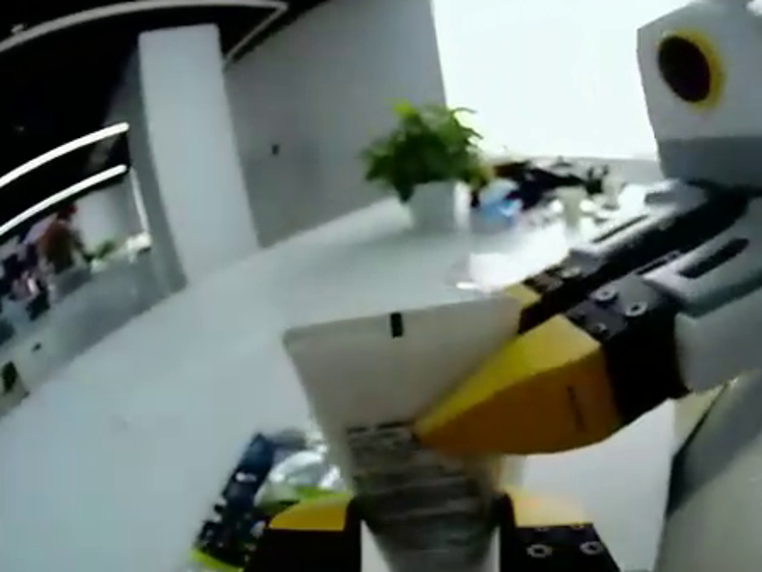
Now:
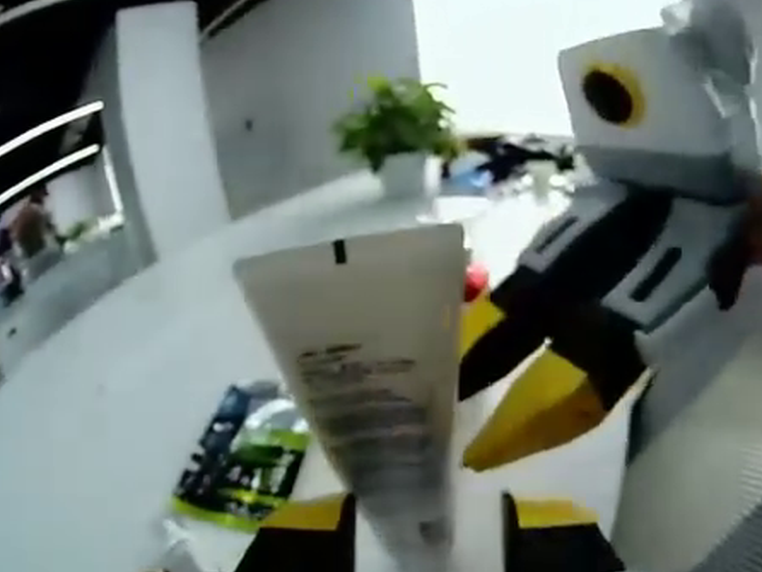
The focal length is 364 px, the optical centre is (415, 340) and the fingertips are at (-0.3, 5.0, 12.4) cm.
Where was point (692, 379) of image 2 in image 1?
[745, 420]
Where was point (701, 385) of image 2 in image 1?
[755, 428]
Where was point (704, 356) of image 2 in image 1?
[759, 388]
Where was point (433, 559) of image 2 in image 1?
out of view
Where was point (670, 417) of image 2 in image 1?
[720, 464]
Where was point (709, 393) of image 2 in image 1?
out of view
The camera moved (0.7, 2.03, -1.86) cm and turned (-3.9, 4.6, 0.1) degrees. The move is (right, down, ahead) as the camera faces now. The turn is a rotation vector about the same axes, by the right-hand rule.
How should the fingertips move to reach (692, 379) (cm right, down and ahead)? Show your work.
In image 1: (745, 420)
Lens distortion: too large to triangulate
Depth by eye ≈ 20.9 cm
Right of the camera ≈ 20.4 cm
Down from the camera ≈ 2.9 cm
Offset = (right, down, depth) − fingertips = (20.4, 2.9, 20.9) − (-0.3, 5.0, 12.4) = (20.7, -2.1, 8.5) cm
If I closed now, would that point be between the fingertips? no
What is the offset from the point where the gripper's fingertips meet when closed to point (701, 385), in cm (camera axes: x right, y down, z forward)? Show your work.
In image 1: (755, 428)
Lens distortion: too large to triangulate
Depth by eye ≈ 20.1 cm
Right of the camera ≈ 20.6 cm
Down from the camera ≈ 3.2 cm
Offset = (right, down, depth) − fingertips = (20.6, 3.2, 20.1) − (-0.3, 5.0, 12.4) = (20.9, -1.8, 7.7) cm
If I closed now, would that point be between the fingertips? no
